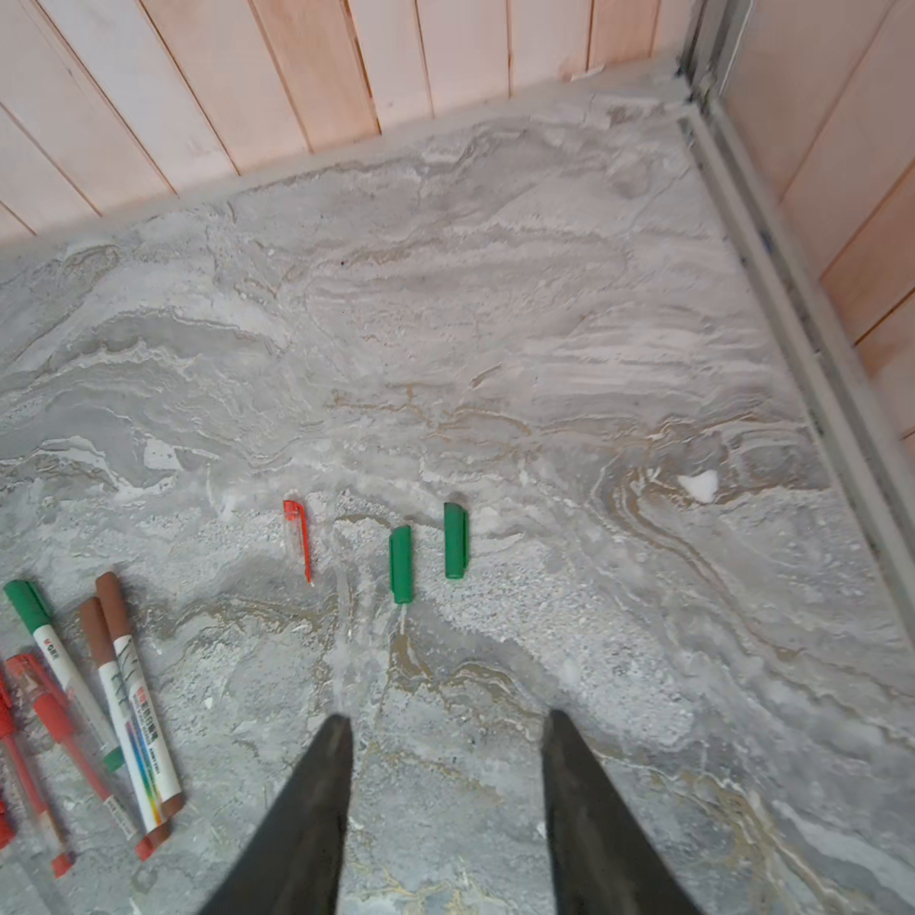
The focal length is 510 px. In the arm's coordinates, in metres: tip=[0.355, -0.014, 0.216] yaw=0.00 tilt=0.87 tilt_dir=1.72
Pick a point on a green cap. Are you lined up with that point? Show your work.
Green cap: at (400, 541)
Where the gripper would land if it went straight down: (503, 696)
Error right in the picture ≈ -0.057 m
Error up in the picture ≈ 0.080 m
Picture right, in the arm's axes = (cos(yaw), sin(yaw)) = (cos(0.00), sin(0.00)) = (1.000, 0.000)
Picture up, in the arm's axes = (-sin(yaw), cos(yaw)) = (0.000, 1.000)
Move = error right * picture right + error up * picture up = -0.057 * (1.000, 0.000) + 0.080 * (0.000, 1.000) = (-0.057, 0.080) m
Goal = tip + move = (0.355, -0.014) + (-0.057, 0.080) = (0.298, 0.066) m
Length of the move = sqrt((-0.057)^2 + 0.080^2) = 0.098 m
Lined up (within 0.02 m)? 0.098 >= 0.02, so no
